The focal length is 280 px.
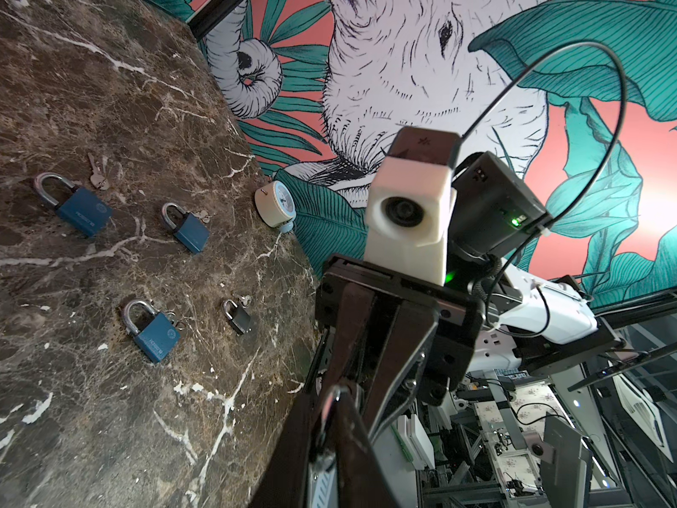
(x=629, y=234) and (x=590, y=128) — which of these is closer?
(x=590, y=128)

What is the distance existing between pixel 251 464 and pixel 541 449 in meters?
0.782

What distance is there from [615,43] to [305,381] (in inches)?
32.34

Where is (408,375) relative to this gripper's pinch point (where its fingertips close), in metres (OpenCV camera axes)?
(0.047, 0.016, 0.072)

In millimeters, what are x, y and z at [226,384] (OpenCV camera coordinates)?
(-146, 157, 364)

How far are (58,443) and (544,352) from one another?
0.521 meters

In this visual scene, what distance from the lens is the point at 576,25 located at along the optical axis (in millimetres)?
558

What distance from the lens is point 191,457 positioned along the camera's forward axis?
0.962ft

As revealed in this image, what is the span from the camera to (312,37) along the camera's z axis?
63.7cm

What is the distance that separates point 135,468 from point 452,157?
335 millimetres

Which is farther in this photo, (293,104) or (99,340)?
(293,104)

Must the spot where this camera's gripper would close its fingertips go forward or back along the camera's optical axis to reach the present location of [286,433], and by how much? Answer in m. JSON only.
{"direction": "back", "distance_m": 0.020}

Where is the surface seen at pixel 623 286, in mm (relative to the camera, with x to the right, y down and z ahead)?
(655, 69, 711)

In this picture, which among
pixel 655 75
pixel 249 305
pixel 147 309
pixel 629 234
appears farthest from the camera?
pixel 629 234

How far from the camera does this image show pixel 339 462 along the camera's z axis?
0.226 ft

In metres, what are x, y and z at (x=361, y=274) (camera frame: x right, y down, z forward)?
(0.014, 0.012, 0.183)

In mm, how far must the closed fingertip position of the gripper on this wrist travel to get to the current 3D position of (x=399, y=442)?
893

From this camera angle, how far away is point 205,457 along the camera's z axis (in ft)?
1.004

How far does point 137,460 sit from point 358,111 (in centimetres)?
68.5

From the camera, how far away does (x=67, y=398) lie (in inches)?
8.52

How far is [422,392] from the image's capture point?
0.187m

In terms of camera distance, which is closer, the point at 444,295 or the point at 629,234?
the point at 444,295

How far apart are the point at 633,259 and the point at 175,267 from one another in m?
0.927

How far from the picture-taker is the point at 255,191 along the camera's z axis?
1.993 feet

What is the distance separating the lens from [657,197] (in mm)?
633

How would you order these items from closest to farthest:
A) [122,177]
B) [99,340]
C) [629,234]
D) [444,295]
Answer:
[444,295], [99,340], [122,177], [629,234]

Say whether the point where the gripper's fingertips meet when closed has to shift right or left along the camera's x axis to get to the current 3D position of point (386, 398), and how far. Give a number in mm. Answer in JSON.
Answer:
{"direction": "right", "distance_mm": 30}
